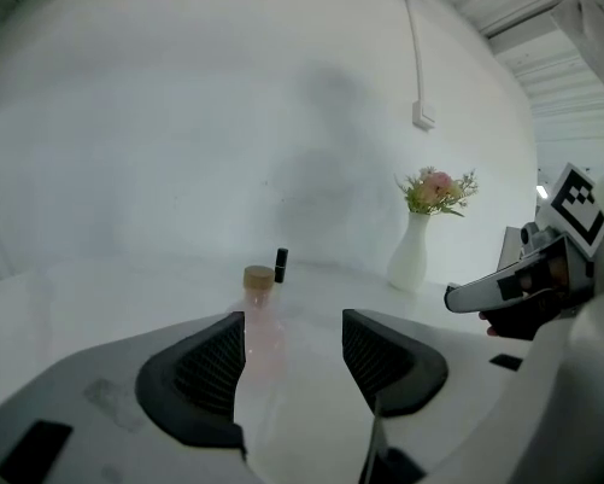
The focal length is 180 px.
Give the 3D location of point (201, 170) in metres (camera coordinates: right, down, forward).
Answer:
(-0.259, -0.182, 0.410)

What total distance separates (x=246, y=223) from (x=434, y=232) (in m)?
0.693

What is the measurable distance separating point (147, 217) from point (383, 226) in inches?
28.02

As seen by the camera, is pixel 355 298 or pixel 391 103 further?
pixel 391 103

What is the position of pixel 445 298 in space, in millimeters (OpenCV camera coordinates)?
(153, 63, 166)

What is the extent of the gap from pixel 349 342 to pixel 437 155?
2.605 ft

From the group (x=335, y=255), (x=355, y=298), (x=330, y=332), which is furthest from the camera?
(x=335, y=255)

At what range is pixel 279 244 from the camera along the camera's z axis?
50.4cm

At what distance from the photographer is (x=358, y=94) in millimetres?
457

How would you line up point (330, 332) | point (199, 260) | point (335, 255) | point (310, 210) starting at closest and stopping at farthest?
point (330, 332) < point (199, 260) < point (310, 210) < point (335, 255)

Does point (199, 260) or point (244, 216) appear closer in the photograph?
point (199, 260)

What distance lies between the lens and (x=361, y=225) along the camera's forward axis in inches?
21.77

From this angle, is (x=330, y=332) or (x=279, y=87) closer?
(x=330, y=332)

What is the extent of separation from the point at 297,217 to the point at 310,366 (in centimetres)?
37.6

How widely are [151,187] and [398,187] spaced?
0.750 meters

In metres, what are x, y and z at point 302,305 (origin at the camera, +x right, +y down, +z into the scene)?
(0.001, 0.113, 0.314)

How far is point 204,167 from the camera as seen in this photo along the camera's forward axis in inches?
16.11

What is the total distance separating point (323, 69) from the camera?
1.359 feet

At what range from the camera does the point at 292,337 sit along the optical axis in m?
0.232

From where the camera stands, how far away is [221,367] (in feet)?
0.229

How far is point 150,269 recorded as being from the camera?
0.309m

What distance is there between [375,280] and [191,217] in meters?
0.525

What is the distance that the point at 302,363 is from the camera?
19.0cm
